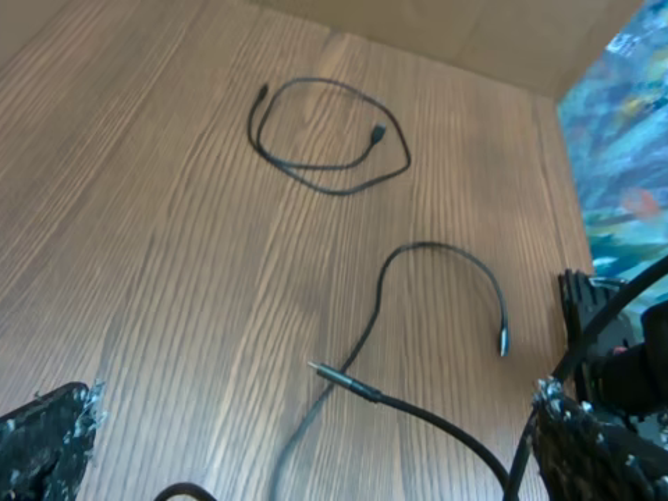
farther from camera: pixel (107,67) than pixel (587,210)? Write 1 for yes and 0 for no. 0
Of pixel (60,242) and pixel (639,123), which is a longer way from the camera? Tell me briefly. Pixel (639,123), it's more distant.
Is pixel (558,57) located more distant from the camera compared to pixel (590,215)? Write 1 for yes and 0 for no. 0
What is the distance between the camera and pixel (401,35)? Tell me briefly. Somewhere near 77.9 cm.
